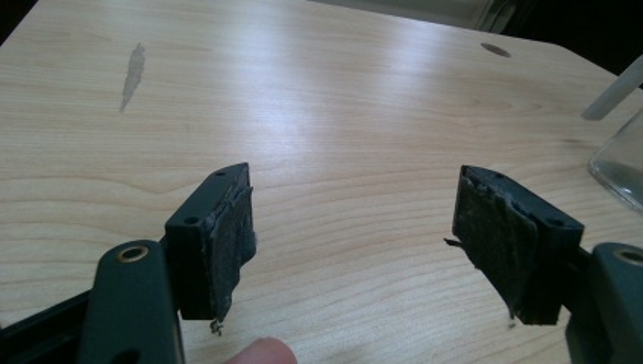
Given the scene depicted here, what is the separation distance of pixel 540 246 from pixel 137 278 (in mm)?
81

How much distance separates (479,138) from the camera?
10.61 inches

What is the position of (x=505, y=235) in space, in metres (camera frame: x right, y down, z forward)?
(0.044, 0.013, 0.079)

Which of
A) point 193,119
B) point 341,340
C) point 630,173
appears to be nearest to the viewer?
point 341,340

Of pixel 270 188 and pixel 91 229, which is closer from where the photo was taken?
pixel 91 229

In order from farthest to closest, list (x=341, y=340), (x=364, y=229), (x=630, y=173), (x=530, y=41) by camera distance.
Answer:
(x=530, y=41)
(x=630, y=173)
(x=364, y=229)
(x=341, y=340)

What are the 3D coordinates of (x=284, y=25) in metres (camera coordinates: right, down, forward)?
(-0.040, -0.168, 0.351)

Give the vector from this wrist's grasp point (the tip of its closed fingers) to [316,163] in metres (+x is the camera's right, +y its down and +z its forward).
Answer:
(-0.013, -0.013, 0.085)

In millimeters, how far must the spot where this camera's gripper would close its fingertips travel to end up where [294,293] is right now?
52

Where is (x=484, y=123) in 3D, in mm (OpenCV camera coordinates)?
(146, -53, 294)

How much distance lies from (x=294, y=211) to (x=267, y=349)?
0.067m

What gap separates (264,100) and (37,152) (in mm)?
130

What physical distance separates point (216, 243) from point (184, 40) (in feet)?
0.834

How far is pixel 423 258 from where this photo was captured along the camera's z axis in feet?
0.530

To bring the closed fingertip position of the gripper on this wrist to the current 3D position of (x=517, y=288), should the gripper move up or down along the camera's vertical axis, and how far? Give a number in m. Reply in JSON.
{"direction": "down", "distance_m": 0.023}

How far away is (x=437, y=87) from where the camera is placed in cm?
32.9

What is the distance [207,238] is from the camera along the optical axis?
6.8 cm

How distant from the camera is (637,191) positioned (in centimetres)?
24.3

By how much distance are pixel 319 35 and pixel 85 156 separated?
268 mm

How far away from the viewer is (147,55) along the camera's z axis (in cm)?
24.0

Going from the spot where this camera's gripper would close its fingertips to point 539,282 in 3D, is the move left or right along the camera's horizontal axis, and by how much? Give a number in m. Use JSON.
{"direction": "right", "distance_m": 0.038}

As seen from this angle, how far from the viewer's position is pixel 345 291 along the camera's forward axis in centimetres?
13.8

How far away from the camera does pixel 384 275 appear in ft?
0.489

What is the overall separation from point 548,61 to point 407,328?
0.589m

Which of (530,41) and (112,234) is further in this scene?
(530,41)

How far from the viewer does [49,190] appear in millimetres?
140

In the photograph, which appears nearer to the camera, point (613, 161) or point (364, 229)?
point (364, 229)
